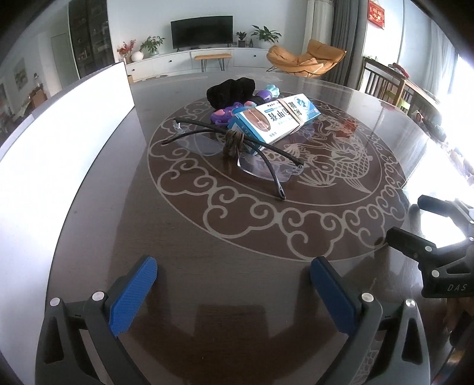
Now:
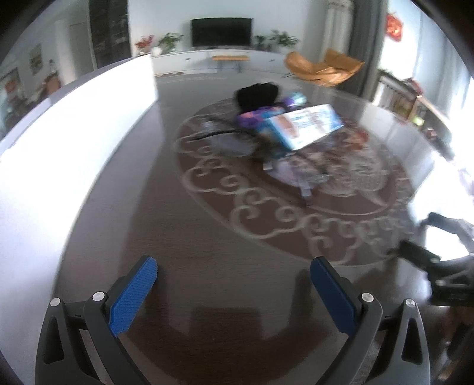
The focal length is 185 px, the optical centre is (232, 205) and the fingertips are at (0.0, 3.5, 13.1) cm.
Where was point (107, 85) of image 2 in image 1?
[85, 98]
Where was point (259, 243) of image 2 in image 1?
[233, 243]
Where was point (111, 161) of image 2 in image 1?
[91, 171]
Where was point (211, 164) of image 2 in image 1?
[184, 166]
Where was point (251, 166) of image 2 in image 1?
[224, 165]
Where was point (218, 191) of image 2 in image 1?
[191, 193]
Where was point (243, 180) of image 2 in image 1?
[215, 179]
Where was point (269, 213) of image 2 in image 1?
[243, 211]
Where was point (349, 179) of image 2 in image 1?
[330, 169]
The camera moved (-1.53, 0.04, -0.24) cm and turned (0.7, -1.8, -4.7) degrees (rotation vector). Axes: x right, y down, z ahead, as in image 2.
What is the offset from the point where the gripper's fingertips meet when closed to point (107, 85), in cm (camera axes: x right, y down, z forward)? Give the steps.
Same point in image 1: (85, 98)
Lens distortion: too large to triangulate
Depth ≈ 14.7 cm
Right of the camera ≈ -14.9 cm
Down from the camera ≈ -14.4 cm
Offset = (right, down, depth) - fingertips = (-14.9, -14.4, 14.7) - (0.0, 3.5, 13.1) = (-14.9, -17.9, 1.6) cm
Would the fingertips close on that exact spot? no
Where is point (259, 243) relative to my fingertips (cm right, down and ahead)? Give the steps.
Same point in image 1: (233, 243)
Lens distortion: small
Corrected for the turn = (233, 243) rotated by (-0.7, 1.8, 4.7) degrees = (236, 246)
Shift in x = 236 - 259 = -23 px
Pixels from centre = 236 - 232 = 4 px
Depth = (focal length * move right - pixels from centre * move ahead) / shift = (185 * (-1.53) - 4 * (-0.24)) / (-23) = (-283.05 - (-0.96)) / (-23) = -282.09 / (-23) = 12.3 cm
Right of the camera = (x - centre x) * depth / focal length = (259 - 232) * 12.3 / 185 = 1.8 cm
Down from the camera = (y - centre y) * depth / focal length = (243 - 205) * 12.3 / 185 = 2.5 cm
Offset = (right, down, depth) - fingertips = (1.8, 2.5, 12.3) - (0.0, 3.5, 13.1) = (1.8, -1.0, -0.8) cm
Would the fingertips close on that exact spot? maybe
